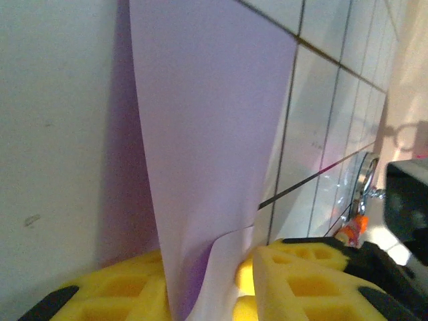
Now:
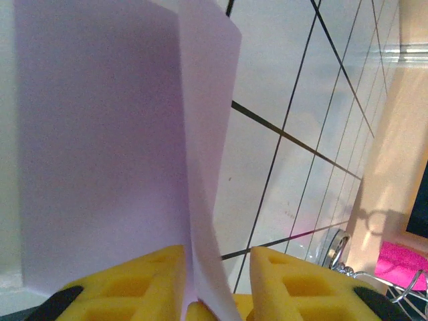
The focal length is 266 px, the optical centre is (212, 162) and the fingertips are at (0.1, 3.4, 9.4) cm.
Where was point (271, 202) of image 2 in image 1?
[295, 136]
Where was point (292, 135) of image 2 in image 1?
[312, 43]
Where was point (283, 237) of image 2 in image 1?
[312, 173]
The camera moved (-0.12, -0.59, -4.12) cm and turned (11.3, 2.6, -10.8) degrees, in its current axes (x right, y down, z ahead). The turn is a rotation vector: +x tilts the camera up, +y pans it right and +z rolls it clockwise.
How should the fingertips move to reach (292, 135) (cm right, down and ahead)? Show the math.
Same point in image 1: (312, 43)
Lens distortion: small
With the camera's turn undone = (312, 43) rotated by (-11.3, -2.6, 10.8) degrees = (307, 120)
Parallax in x = 307 - 292 = 15 px
Pixels from centre = 307 - 212 = 95 px
Depth = (focal length · move right - pixels from centre · move ahead) / parallax = (266 · (-0.12) - 95 · (-4.12)) / 15 = (-31.92 - (-391.4)) / 15 = 359.48 / 15 = 24.0 cm
Right of the camera = (x - centre x) · depth / focal length = (292 - 212) · 24.0 / 266 = 7.2 cm
Down from the camera = (y - centre y) · depth / focal length = (135 - 162) · 24.0 / 266 = -2.4 cm
From the fingertips = (right, down, depth) - fingertips = (7.2, -2.4, 24.0) - (0.1, 3.4, 9.4) = (7.1, -5.8, 14.6) cm
Between the fingers? no
